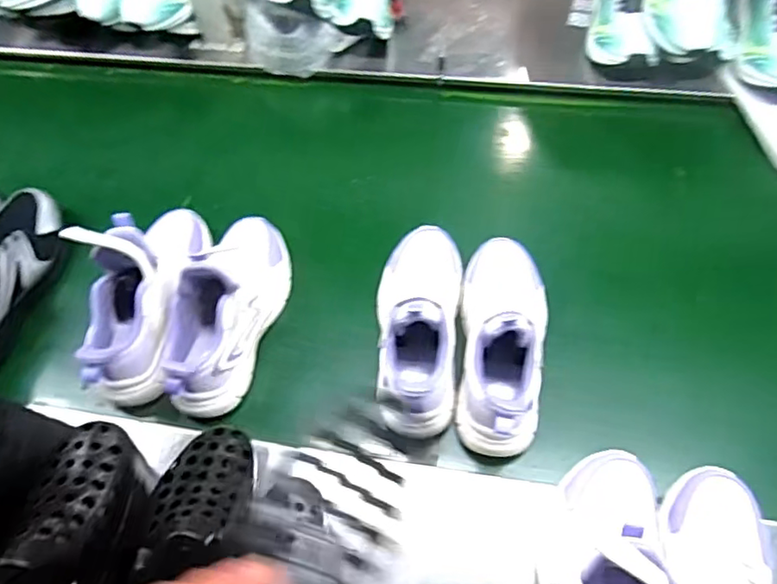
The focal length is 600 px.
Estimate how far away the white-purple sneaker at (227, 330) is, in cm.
67.0
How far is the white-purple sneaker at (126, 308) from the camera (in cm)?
69.0
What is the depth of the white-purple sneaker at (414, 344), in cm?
64.6
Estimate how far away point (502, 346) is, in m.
0.593
